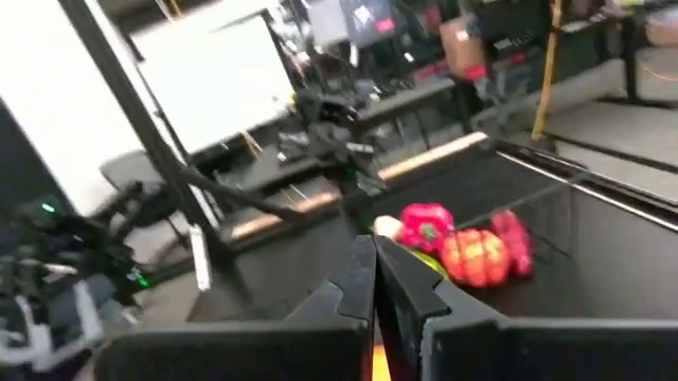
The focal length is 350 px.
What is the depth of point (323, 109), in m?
0.650
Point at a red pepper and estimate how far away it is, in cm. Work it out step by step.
Position in the image: (427, 220)
Edge pixels: (401, 217), (448, 233)
Apparent size = sqrt((448 - 401)^2 + (233 - 217)^2) = 50 px
Actual size ≈ 6.8 cm
Depth = focal length * actual size / apparent size = 350 * 6.8 / 50 = 47.6 cm
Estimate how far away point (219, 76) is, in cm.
321.3
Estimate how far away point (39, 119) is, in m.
2.685
